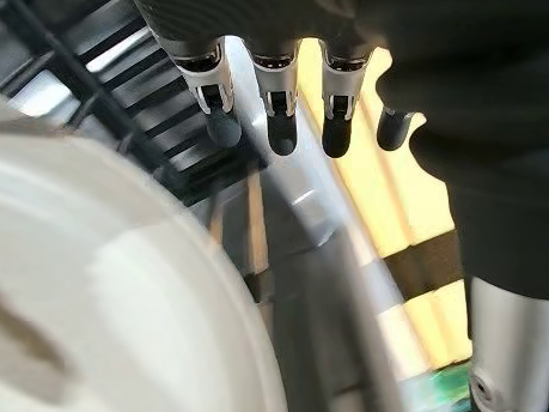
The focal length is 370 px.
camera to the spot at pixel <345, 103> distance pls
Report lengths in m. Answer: Approx. 0.163 meters.
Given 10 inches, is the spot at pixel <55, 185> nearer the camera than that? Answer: Yes.
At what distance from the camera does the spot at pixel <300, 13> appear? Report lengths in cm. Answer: Approx. 8.0 centimeters.
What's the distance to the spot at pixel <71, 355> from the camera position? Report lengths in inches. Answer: Approx. 4.9 inches.
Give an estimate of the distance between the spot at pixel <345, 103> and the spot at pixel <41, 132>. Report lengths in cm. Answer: Approx. 11.4 centimeters.
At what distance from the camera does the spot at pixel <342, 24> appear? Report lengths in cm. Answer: Approx. 8.5 centimeters.
